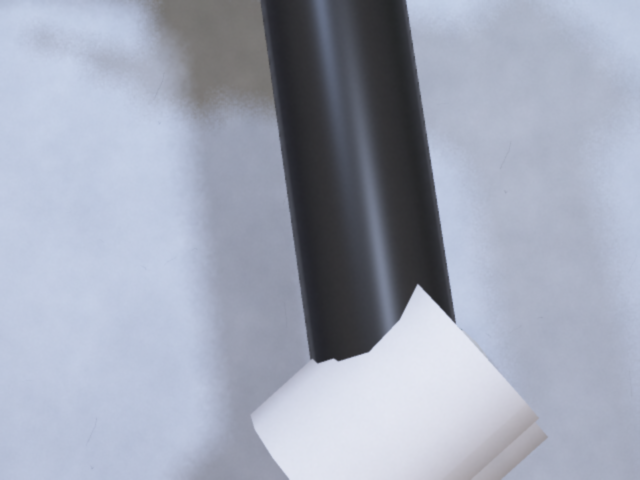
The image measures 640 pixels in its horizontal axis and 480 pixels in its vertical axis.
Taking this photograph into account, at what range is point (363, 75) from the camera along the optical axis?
0.503 meters

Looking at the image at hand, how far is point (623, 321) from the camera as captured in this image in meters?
0.868

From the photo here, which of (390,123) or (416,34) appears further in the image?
(416,34)

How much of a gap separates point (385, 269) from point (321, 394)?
0.056 meters

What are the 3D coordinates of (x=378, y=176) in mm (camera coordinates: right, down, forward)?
(24, -26, 497)

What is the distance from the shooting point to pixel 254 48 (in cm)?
86.3

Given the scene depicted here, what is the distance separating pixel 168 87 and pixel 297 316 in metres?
0.185

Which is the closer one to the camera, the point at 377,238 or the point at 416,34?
the point at 377,238

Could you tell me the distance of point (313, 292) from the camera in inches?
19.94

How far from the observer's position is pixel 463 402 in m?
0.476

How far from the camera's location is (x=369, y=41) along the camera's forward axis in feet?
1.661

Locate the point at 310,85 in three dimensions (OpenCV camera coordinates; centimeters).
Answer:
(-0.4, -6.4, 50.7)

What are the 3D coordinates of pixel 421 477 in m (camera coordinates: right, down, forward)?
(0.040, 0.093, 0.482)

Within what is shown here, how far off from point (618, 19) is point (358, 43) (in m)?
0.414

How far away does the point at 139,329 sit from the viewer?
867mm

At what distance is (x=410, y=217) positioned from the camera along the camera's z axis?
500mm

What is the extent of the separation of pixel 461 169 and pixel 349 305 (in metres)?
0.389

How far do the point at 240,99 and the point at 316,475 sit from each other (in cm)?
43.4

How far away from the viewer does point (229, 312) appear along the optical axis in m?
0.867

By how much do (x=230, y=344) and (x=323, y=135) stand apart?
0.389m
